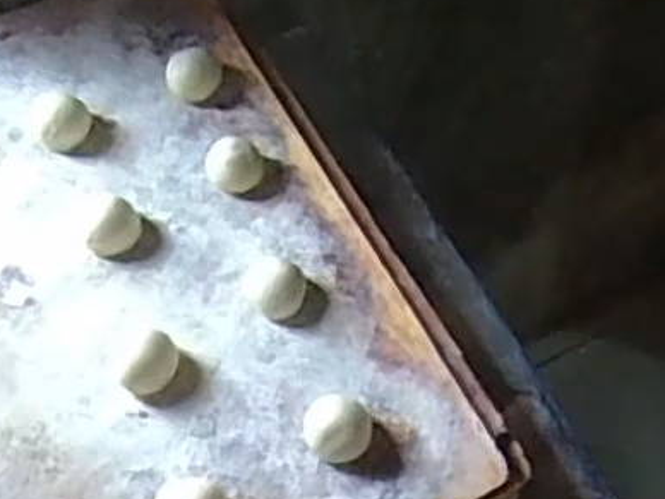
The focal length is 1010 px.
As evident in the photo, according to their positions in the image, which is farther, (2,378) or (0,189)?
(0,189)

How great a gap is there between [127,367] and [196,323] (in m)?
0.04

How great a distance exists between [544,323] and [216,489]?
115.6 cm

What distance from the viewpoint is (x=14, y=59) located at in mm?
663

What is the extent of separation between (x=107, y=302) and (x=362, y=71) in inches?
17.00

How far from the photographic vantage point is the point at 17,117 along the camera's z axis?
0.63 meters

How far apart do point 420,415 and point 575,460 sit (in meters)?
0.10

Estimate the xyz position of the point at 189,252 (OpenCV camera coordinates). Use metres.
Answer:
(-0.078, 0.002, 0.578)

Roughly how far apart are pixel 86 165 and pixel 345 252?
6.49 inches

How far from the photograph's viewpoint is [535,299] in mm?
1551

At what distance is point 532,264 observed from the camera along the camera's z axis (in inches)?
59.27

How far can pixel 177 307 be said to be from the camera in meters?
0.56

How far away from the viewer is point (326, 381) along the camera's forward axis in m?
0.53

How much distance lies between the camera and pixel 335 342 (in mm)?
544

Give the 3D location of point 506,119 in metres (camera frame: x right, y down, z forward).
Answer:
(0.183, -0.136, 1.045)

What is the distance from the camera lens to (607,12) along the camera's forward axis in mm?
1103

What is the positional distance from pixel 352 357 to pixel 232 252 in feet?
0.31

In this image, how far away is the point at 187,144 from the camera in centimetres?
62.0

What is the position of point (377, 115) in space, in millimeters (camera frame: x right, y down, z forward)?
(45, -128, 967)

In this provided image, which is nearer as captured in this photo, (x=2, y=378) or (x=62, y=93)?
(x=2, y=378)
